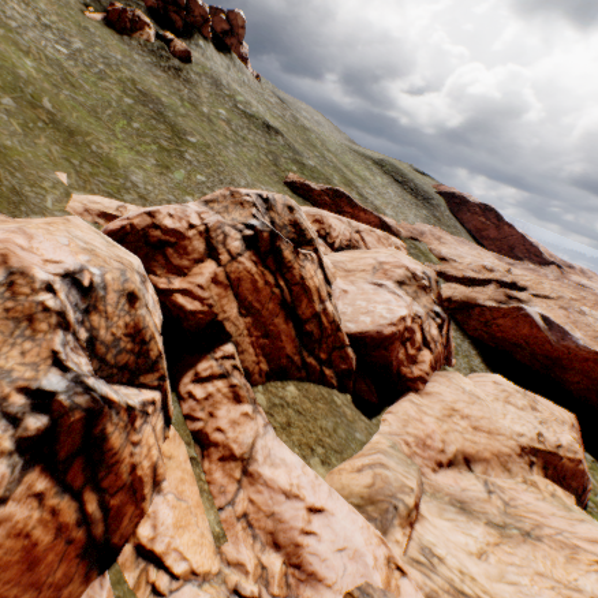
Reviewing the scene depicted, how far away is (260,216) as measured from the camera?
2643 cm

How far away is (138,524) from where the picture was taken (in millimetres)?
14980

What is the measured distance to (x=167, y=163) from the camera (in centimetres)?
3542

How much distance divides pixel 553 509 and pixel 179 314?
903 inches

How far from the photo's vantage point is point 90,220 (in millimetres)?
24366

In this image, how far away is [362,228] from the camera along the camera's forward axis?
4762 cm

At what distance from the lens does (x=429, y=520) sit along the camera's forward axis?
2315 centimetres

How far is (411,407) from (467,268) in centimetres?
3476

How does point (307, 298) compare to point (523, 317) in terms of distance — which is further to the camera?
point (523, 317)

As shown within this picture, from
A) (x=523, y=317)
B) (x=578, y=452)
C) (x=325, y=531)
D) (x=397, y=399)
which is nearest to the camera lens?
(x=325, y=531)

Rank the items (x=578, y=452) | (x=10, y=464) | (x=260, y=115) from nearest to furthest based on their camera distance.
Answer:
(x=10, y=464)
(x=578, y=452)
(x=260, y=115)

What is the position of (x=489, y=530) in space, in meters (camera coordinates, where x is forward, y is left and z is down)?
(23.82, -8.94, 10.85)

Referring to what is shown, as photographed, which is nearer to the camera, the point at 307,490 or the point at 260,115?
the point at 307,490

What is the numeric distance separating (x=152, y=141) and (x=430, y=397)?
3026 cm

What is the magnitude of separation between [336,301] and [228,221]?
38.5 ft

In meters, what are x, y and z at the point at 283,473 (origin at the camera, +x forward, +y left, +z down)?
(19.55, 0.79, 7.17)

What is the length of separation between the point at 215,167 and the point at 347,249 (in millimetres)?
15631

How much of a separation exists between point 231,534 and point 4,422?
403 inches

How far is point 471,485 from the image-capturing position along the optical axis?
26.9 m

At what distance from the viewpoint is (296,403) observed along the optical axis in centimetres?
2459

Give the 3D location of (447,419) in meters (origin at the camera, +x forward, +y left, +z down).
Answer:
(29.70, -9.02, 7.24)

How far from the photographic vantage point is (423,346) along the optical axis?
33.6m

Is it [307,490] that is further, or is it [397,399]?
[397,399]
